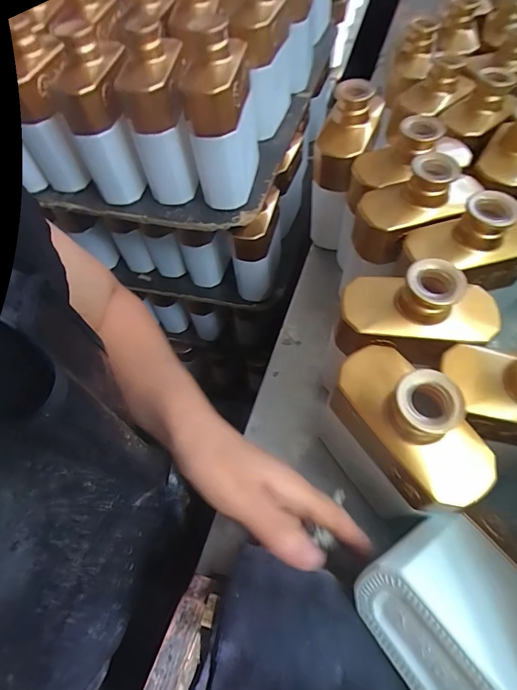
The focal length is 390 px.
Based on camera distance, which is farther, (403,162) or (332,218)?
(332,218)

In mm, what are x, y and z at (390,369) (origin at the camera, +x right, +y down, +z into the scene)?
(92, 17, 273)

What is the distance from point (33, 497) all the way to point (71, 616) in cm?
7.4

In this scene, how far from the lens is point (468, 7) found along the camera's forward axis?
1.403 feet

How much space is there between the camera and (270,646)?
22.1 cm

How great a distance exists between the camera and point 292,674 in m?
0.214

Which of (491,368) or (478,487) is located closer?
(478,487)

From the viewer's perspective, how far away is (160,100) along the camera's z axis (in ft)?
1.282

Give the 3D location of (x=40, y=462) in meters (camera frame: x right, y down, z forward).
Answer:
(-0.115, 0.062, 0.206)

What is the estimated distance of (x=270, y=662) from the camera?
217 millimetres

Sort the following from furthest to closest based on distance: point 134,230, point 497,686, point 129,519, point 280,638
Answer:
1. point 134,230
2. point 129,519
3. point 280,638
4. point 497,686

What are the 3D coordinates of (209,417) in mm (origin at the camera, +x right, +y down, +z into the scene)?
(-34, 50, 269)

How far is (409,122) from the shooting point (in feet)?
1.120

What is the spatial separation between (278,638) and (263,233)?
427 millimetres

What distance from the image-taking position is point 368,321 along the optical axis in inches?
11.39

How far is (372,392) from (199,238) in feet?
1.264

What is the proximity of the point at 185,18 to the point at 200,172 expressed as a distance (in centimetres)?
19.7

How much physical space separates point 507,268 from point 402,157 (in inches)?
5.32

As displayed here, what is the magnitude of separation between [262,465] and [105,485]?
0.311 feet

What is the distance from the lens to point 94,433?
0.201 meters

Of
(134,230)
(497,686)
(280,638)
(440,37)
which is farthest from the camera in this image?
(134,230)

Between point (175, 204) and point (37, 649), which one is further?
point (175, 204)

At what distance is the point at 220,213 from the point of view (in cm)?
47.8
